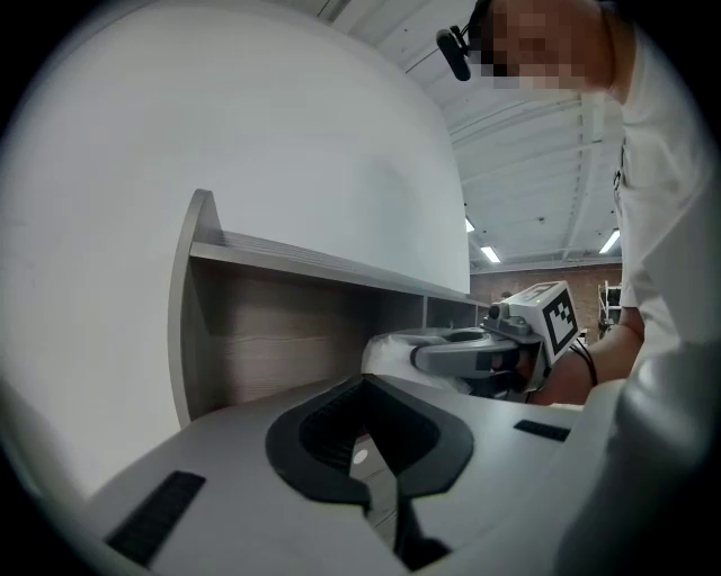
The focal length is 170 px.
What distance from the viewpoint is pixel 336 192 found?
0.347m

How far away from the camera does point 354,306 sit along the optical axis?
1.166 ft

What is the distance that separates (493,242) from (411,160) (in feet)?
14.144

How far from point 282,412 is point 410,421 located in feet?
0.184

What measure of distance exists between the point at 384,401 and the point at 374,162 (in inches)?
21.45

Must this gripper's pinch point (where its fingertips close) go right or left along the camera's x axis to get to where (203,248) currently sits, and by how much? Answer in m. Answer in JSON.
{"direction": "left", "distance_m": 0.134}

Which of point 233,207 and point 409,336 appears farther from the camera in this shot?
point 233,207

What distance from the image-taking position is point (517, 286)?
4141mm

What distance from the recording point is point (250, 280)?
237 mm

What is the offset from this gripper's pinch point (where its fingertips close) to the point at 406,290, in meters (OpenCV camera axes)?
(0.061, -0.048, 0.143)

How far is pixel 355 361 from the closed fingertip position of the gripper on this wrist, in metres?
0.263

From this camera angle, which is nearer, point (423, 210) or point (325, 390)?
point (325, 390)

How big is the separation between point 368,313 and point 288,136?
434 millimetres

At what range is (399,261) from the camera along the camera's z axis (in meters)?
0.460

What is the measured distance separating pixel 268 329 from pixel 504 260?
20.277 ft

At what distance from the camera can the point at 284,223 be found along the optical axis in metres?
0.280

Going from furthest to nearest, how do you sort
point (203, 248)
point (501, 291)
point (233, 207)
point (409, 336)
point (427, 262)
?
point (501, 291) > point (427, 262) > point (233, 207) > point (409, 336) > point (203, 248)

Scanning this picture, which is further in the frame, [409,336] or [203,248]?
[409,336]

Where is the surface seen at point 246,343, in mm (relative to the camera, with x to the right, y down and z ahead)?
(-176, 88, 227)

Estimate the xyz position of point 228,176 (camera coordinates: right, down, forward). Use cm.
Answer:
(-22.7, -19.1, 21.6)

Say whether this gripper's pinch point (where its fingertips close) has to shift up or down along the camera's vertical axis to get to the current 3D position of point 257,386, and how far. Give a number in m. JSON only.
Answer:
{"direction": "down", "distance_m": 0.109}

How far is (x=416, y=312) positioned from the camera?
28.6cm

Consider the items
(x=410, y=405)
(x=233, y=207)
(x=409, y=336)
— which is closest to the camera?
(x=410, y=405)

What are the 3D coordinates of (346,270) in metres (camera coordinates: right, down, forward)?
(-0.028, -0.034, 0.341)

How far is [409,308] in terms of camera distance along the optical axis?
29.7cm

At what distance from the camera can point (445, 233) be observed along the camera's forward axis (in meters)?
0.660

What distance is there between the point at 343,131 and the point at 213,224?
0.429 m
